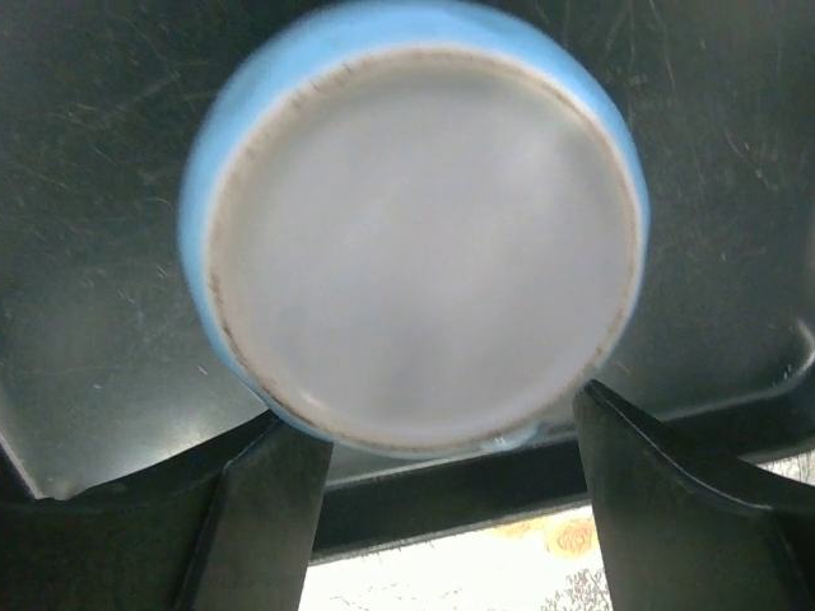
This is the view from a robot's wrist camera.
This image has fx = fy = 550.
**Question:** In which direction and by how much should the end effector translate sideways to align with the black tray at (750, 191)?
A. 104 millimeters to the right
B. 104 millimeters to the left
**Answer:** A.

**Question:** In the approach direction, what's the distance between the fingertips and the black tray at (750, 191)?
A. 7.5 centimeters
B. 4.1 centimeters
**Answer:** A.

